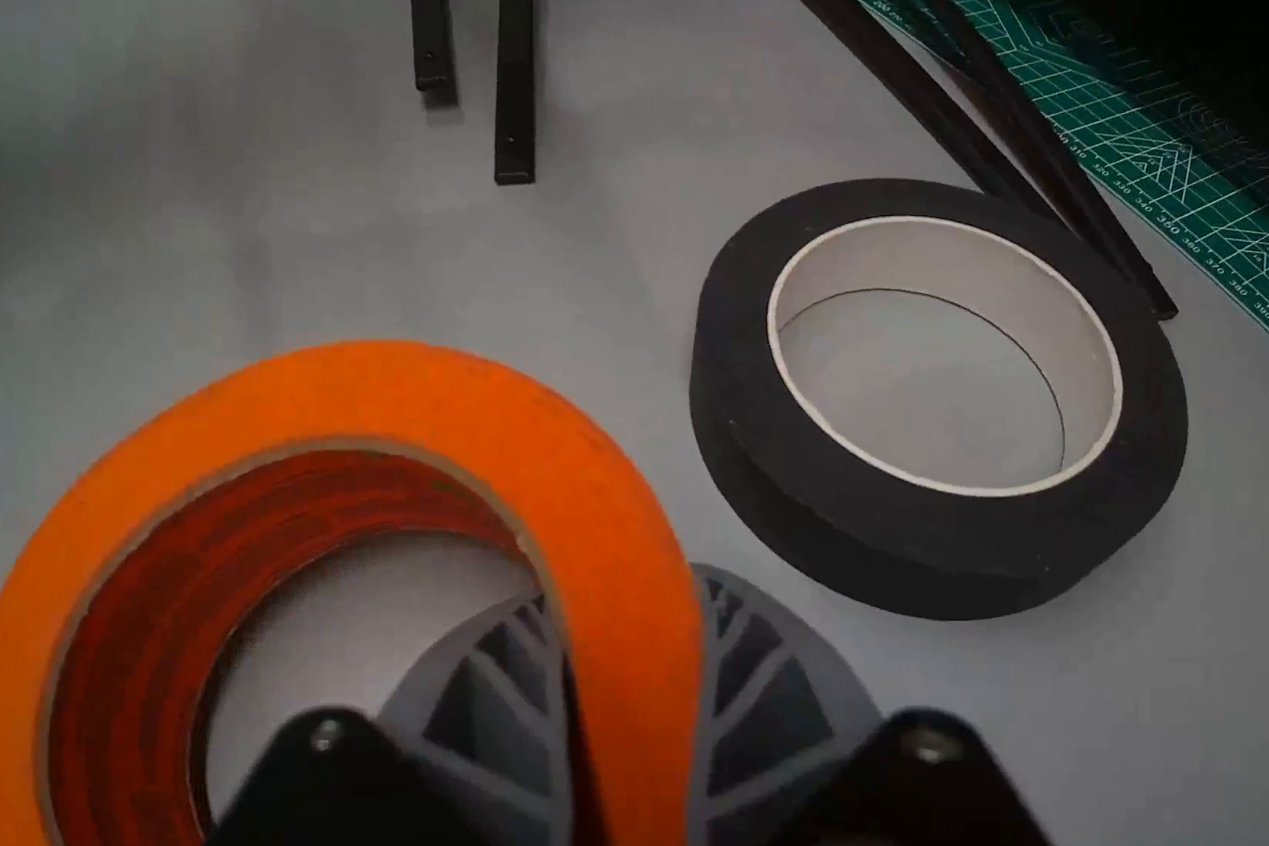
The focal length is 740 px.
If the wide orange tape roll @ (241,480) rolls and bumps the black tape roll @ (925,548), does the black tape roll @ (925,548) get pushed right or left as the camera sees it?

Right

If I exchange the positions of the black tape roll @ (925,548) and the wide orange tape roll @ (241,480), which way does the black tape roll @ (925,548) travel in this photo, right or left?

Left

